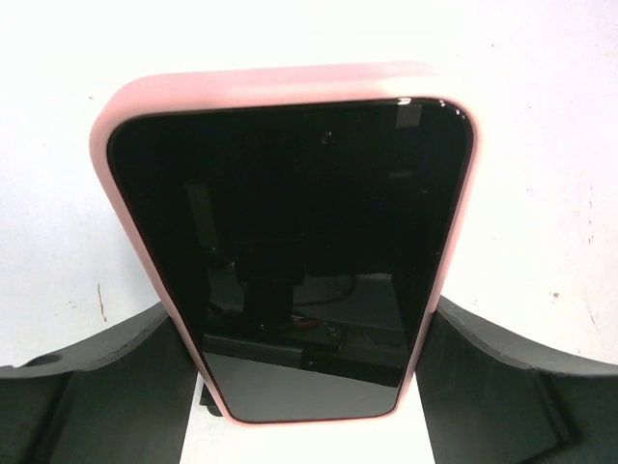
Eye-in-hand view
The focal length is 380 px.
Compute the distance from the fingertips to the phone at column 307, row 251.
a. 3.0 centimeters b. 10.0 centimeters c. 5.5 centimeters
c. 5.5 centimeters

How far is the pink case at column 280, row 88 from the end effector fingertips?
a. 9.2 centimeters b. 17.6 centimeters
a. 9.2 centimeters

